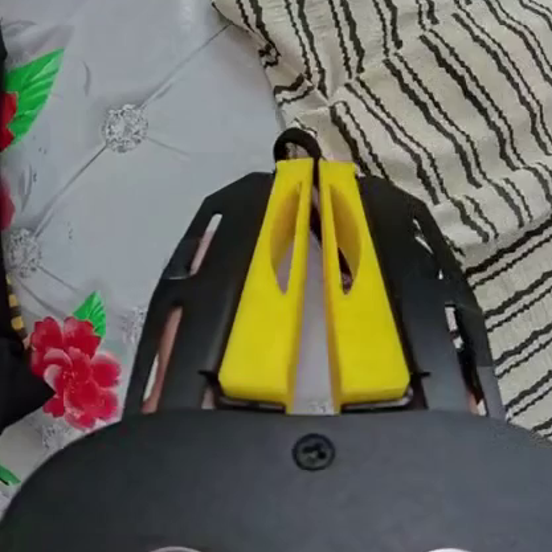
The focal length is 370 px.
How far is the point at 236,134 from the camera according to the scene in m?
0.230

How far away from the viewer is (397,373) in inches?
2.73

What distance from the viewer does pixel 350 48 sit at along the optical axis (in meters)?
0.203

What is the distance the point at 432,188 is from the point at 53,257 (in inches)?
10.51

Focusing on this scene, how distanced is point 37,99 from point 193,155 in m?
0.149

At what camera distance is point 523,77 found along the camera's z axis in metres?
0.185

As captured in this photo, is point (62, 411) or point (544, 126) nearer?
point (544, 126)

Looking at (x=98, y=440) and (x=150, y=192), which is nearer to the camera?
(x=98, y=440)

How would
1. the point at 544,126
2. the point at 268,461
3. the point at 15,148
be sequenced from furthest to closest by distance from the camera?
the point at 15,148 > the point at 544,126 > the point at 268,461

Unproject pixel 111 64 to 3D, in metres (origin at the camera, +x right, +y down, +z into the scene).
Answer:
(-0.130, -0.149, 0.235)

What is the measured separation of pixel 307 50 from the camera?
20.4 centimetres

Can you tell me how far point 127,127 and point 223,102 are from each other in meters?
0.072

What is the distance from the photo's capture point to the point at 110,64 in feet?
0.772

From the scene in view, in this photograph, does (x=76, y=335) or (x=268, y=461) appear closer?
(x=268, y=461)

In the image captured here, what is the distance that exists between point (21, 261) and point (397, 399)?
0.288 meters

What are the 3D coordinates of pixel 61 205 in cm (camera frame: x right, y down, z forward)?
(-15.8, -4.2, 24.8)

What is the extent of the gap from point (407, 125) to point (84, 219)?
0.753ft

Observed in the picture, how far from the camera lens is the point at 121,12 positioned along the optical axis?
23.1 centimetres

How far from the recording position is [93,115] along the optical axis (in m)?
0.240

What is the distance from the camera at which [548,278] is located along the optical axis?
215mm

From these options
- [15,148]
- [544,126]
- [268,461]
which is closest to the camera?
[268,461]

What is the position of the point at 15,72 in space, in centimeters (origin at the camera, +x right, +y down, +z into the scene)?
(-23.2, -15.3, 24.4)

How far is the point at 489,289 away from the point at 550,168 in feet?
0.301
